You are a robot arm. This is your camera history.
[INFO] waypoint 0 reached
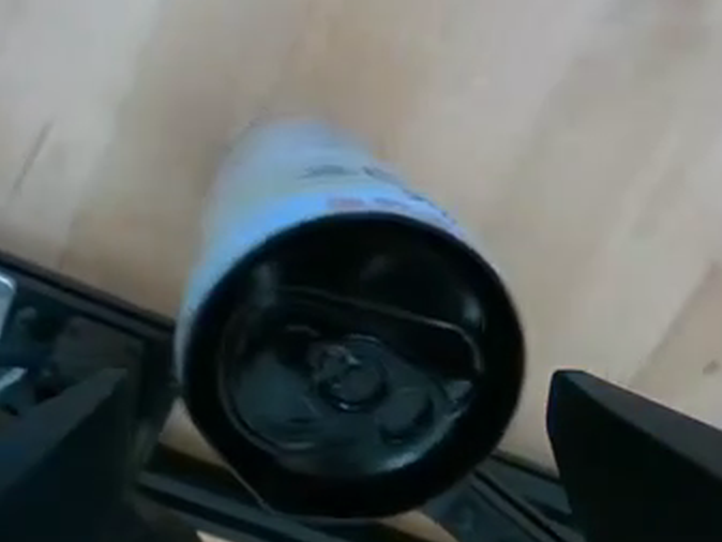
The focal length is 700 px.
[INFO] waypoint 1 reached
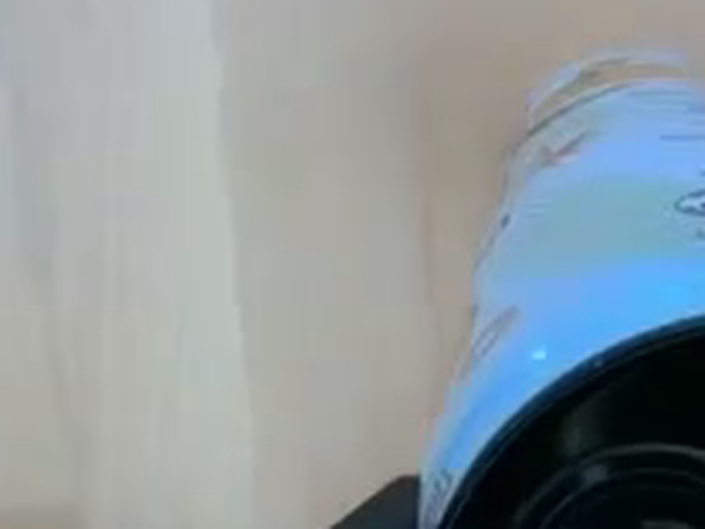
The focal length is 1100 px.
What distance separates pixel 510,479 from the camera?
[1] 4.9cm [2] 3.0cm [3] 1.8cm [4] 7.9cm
4

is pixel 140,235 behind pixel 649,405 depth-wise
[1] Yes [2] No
1

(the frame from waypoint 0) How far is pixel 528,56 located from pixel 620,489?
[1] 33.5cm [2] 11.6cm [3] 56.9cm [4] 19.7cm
4

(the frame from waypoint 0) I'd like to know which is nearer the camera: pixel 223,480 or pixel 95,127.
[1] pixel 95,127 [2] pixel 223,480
1

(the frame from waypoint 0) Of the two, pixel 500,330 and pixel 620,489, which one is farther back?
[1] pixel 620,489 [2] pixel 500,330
2

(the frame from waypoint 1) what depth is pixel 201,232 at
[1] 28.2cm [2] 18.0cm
1

